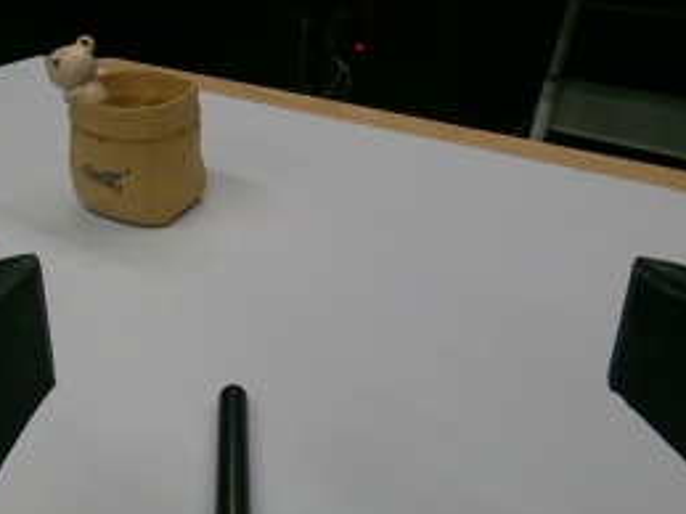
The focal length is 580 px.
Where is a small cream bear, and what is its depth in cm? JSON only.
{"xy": [72, 64], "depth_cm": 31.7}
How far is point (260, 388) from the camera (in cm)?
24.4
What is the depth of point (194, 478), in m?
0.207
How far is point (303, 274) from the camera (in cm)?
31.4
